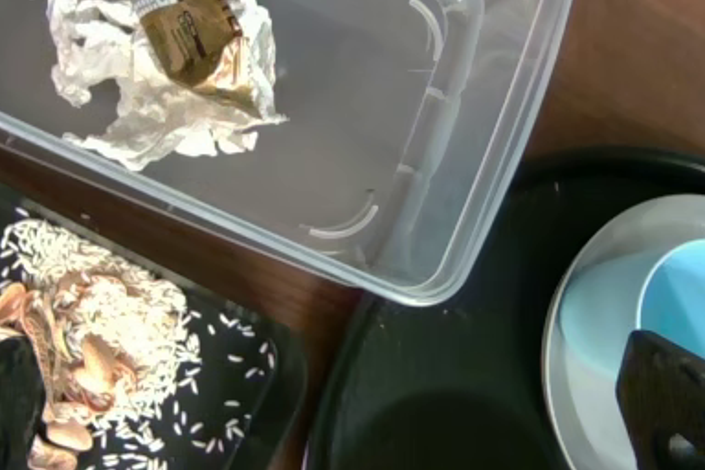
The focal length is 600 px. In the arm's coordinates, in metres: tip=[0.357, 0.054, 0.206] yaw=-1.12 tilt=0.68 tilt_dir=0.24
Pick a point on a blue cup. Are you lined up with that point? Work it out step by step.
Blue cup: pixel (698, 292)
Spot straight below the gripper: (262, 307)
Gap right in the image ~ 0.206 m
Gap up in the image ~ 0.010 m
Image right, in the arm's axes = (cos(yaw), sin(yaw)) = (cos(-1.12), sin(-1.12)) = (0.436, -0.900)
Image up, in the arm's axes = (-sin(yaw), cos(yaw)) = (0.900, 0.436)
Move = gap right * image right + gap up * image up = 0.206 * (0.436, -0.900) + 0.010 * (0.900, 0.436) = (0.099, -0.181) m
Goal = tip + move = (0.357, 0.054) + (0.099, -0.181) = (0.456, -0.127) m
Length of the move = sqrt(0.099**2 + (-0.181)**2) = 0.206 m
Lined up (within 0.02 m)? 0.206 >= 0.02, so no
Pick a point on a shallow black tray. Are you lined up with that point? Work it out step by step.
Shallow black tray: pixel (434, 408)
Spot straight below the gripper: (262, 307)
Gap right in the image ~ 0.091 m
Gap up in the image ~ -0.051 m
Image right, in the arm's axes = (cos(yaw), sin(yaw)) = (cos(-1.12), sin(-1.12)) = (0.436, -0.900)
Image up, in the arm's axes = (-sin(yaw), cos(yaw)) = (0.900, 0.436)
Move = gap right * image right + gap up * image up = 0.091 * (0.436, -0.900) + (-0.051) * (0.900, 0.436) = (-0.006, -0.104) m
Goal = tip + move = (0.357, 0.054) + (-0.006, -0.104) = (0.351, -0.050) m
Length of the move = sqrt((-0.006)**2 + (-0.104)**2) = 0.104 m
Lined up (within 0.02 m)? 0.104 >= 0.02, so no
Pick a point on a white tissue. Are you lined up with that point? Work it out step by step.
White tissue: pixel (173, 120)
Spot straight below the gripper: (262, 307)
Gap right in the image ~ -0.044 m
Gap up in the image ~ 0.083 m
Image right, in the arm's axes = (cos(yaw), sin(yaw)) = (cos(-1.12), sin(-1.12)) = (0.436, -0.900)
Image up, in the arm's axes = (-sin(yaw), cos(yaw)) = (0.900, 0.436)
Move = gap right * image right + gap up * image up = -0.044 * (0.436, -0.900) + 0.083 * (0.900, 0.436) = (0.056, 0.076) m
Goal = tip + move = (0.357, 0.054) + (0.056, 0.076) = (0.413, 0.130) m
Length of the move = sqrt(0.056**2 + 0.076**2) = 0.094 m
Lined up (within 0.02 m)? 0.094 >= 0.02, so no
